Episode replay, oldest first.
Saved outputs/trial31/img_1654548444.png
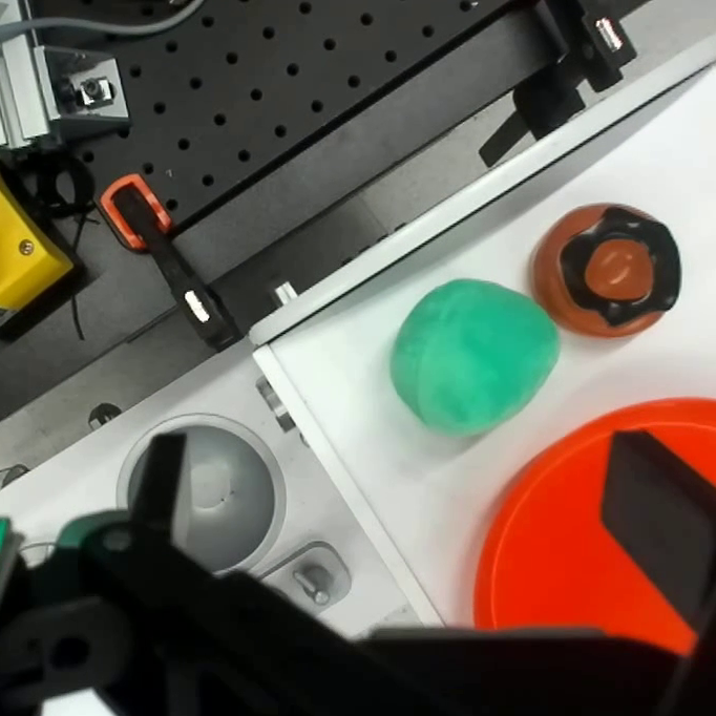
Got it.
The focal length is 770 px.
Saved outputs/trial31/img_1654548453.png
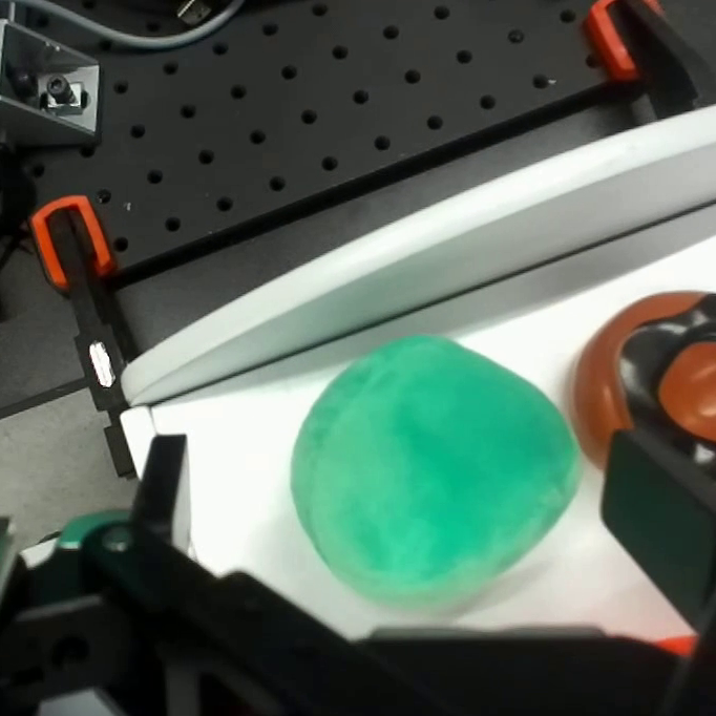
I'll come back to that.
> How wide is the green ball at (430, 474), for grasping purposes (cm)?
6.3 centimeters
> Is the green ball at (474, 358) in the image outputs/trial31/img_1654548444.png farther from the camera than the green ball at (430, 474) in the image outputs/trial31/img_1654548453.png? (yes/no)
Yes
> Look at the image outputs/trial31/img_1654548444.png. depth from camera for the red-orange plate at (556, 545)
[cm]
35.4 centimeters
